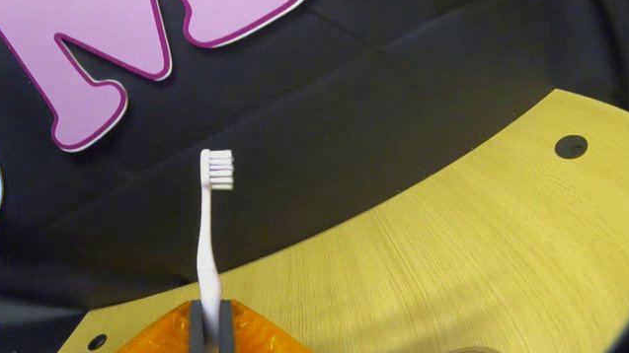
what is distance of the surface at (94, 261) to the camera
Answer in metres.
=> Around 0.405 metres.
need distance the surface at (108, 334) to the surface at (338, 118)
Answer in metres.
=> It's about 0.573 metres.
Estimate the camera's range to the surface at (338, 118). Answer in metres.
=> I'd say 0.374 metres.
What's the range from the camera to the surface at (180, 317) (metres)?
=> It's 0.110 metres away.
